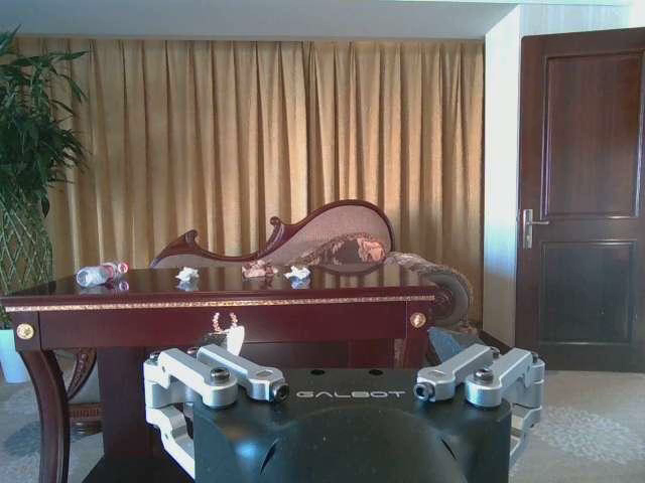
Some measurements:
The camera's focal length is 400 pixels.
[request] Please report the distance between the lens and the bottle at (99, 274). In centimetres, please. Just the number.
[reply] 115.2
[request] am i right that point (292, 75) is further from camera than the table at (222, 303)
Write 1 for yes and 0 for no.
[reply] 1
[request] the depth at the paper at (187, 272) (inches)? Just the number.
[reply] 48.3
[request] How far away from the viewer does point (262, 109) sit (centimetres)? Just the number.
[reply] 315.8
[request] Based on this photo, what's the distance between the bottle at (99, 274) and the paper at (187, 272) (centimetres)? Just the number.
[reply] 24.9
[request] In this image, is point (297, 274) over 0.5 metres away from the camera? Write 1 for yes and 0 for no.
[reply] 1
